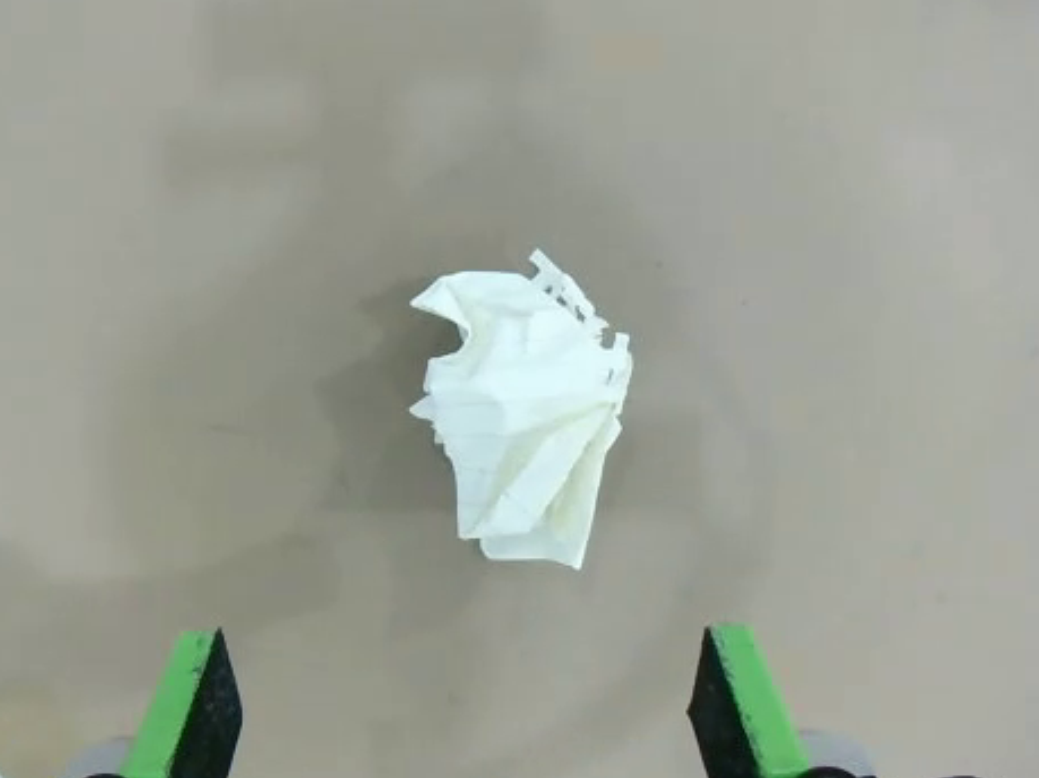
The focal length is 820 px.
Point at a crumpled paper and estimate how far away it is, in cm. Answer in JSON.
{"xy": [526, 437], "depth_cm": 17.2}
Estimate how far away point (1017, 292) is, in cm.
21.8
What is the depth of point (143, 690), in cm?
22.2
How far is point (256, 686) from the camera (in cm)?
22.5
